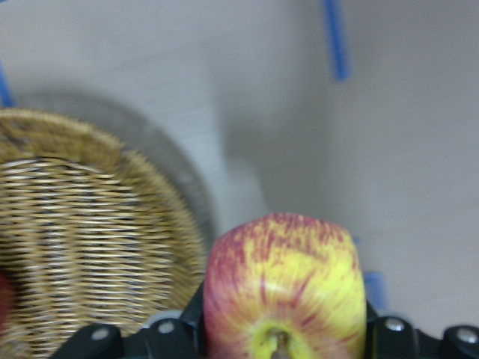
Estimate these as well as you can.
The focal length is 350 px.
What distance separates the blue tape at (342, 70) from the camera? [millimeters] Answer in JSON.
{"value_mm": 245}
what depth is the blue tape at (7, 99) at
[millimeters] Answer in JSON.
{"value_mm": 252}
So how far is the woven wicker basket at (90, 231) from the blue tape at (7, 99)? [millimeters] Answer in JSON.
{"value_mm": 114}
